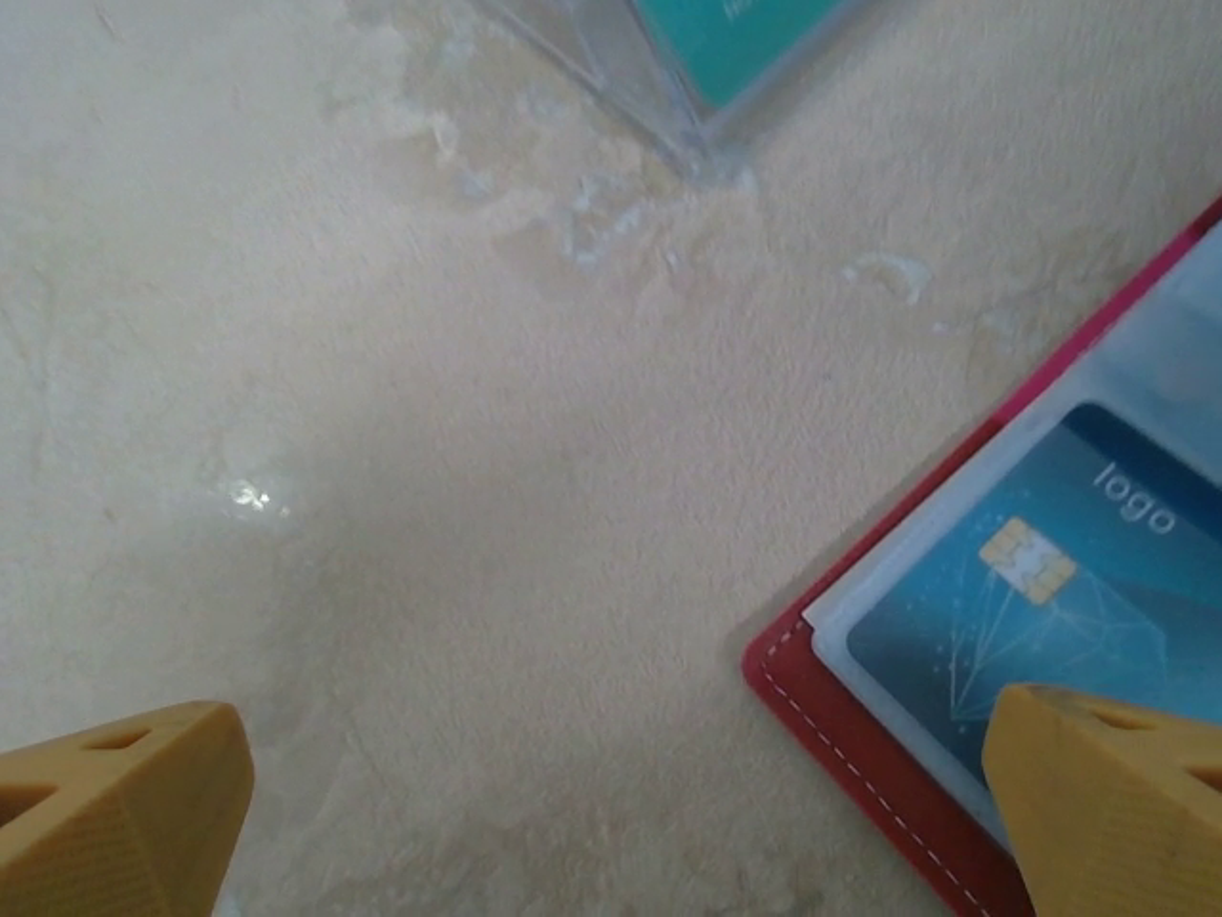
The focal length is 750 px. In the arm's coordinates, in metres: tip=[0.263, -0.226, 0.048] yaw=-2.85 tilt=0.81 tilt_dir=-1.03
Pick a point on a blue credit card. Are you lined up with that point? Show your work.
Blue credit card: pixel (1079, 577)
Where the gripper would land, going straight down: (657, 719)
Offset right in the picture ≈ 0.063 m
Offset up in the picture ≈ 0.020 m
Picture right, in the arm's axes = (cos(yaw), sin(yaw)) = (cos(-2.85), sin(-2.85)) = (-0.958, -0.287)
Picture up, in the arm's axes = (-sin(yaw), cos(yaw)) = (0.287, -0.958)
Move = offset right · picture right + offset up · picture up = 0.063 · (-0.958, -0.287) + 0.020 · (0.287, -0.958) = (-0.055, -0.037) m
Goal = tip + move = (0.263, -0.226) + (-0.055, -0.037) = (0.208, -0.263) m
Distance to move = √((-0.055)² + (-0.037)²) = 0.066 m
Lined up (within 0.02 m)? 0.066 ≥ 0.02, so no
